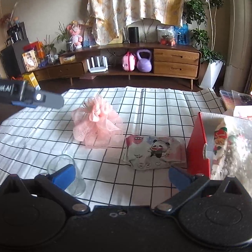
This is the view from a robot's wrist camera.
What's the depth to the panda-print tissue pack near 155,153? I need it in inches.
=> 11.8 in
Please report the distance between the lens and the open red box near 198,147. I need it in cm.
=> 22.3 cm
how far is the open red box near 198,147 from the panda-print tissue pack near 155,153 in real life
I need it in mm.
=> 102 mm
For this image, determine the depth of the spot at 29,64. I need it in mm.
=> 1712 mm
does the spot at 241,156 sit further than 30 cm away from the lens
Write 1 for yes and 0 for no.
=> 0
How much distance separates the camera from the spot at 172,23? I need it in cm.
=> 125.7 cm
